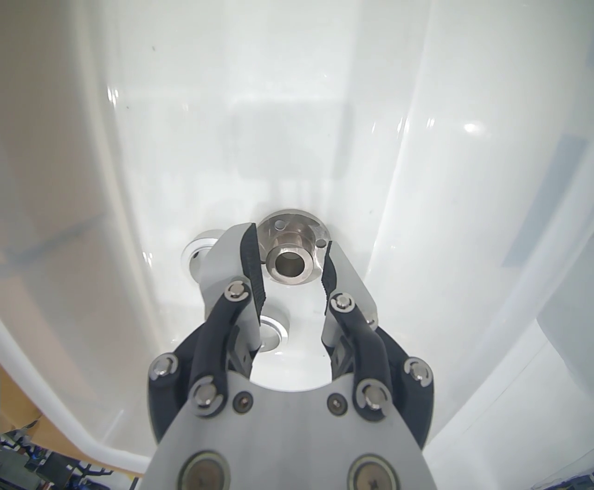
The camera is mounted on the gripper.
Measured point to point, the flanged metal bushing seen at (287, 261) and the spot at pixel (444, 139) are 114mm apart.
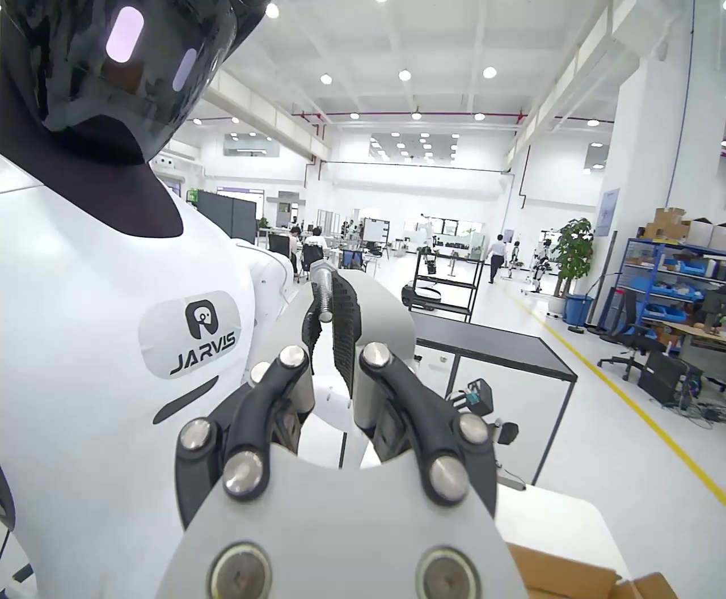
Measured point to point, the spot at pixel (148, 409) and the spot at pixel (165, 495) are 124mm apart.
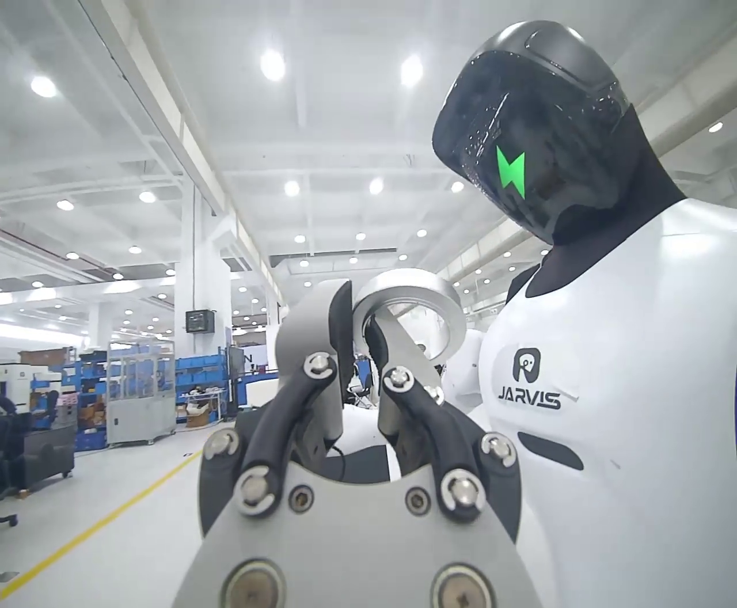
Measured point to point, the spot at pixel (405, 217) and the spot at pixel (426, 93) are 3045mm apart.
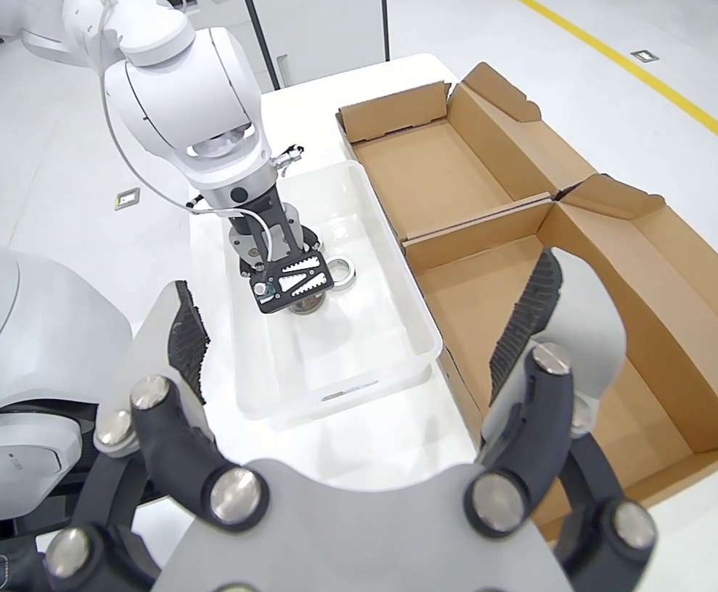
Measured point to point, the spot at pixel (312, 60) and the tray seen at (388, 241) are 891mm apart.
